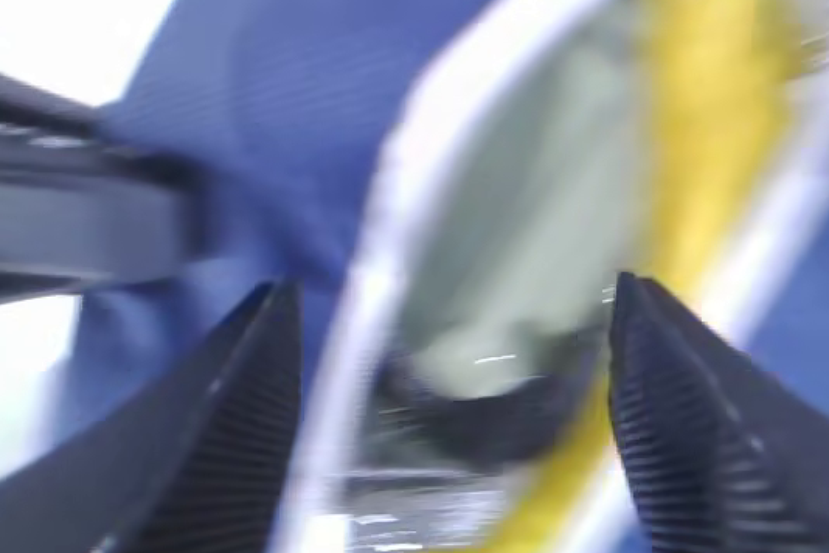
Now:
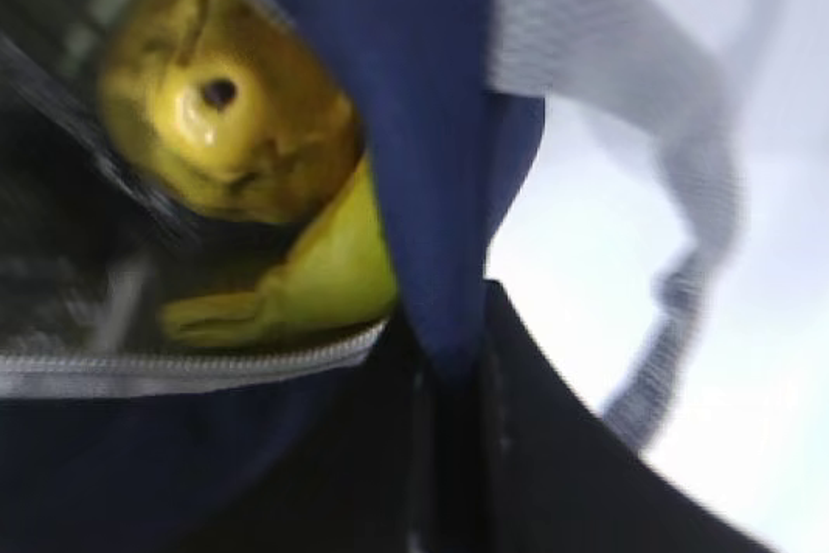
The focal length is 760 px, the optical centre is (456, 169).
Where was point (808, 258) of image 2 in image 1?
out of view
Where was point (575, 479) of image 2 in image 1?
on the gripper
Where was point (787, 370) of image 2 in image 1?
out of view
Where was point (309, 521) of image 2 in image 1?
on the gripper
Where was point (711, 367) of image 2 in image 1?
out of view
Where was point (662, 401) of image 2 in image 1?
out of view
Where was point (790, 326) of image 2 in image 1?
out of view
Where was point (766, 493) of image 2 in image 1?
out of view
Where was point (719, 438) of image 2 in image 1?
out of view
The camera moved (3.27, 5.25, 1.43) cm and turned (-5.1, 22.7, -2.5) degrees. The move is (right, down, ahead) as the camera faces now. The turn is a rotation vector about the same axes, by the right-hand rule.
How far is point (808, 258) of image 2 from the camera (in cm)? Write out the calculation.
Same point in image 1: out of view, so can't triangulate
Depth by eye ≈ 23.9 cm
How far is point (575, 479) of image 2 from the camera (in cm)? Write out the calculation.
Same point in image 1: it moves with the camera, so can't triangulate
Depth by eye ≈ 6.8 cm
